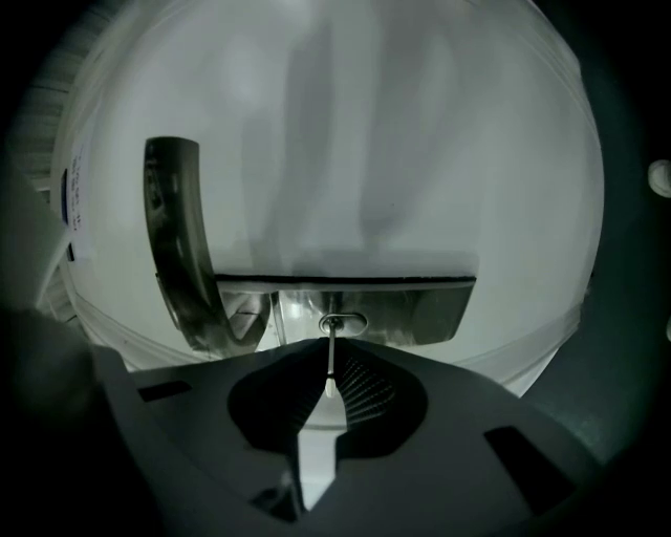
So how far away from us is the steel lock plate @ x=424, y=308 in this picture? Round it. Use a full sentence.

Measured from the camera, the steel lock plate @ x=424, y=308 is 12 cm away.

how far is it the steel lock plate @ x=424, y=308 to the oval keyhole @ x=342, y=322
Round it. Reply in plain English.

Straight-line distance, the steel lock plate @ x=424, y=308 to the oval keyhole @ x=342, y=322: 7 cm.

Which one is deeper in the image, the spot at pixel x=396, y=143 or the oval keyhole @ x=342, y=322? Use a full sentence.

In terms of distance to the camera, between the oval keyhole @ x=342, y=322 and the spot at pixel x=396, y=143 the larger belongs to the oval keyhole @ x=342, y=322.

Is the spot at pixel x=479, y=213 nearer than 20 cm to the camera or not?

Yes.

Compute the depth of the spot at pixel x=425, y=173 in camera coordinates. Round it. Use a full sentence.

Measured from the camera, the spot at pixel x=425, y=173 is 10 cm away.

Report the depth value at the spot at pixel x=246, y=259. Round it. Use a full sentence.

The distance from the camera to the spot at pixel x=246, y=259 is 12 cm.

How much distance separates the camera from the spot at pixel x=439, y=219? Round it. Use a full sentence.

The depth of the spot at pixel x=439, y=219 is 11 cm.

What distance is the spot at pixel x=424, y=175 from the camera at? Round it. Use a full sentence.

In camera coordinates, the spot at pixel x=424, y=175 has a depth of 10 cm.

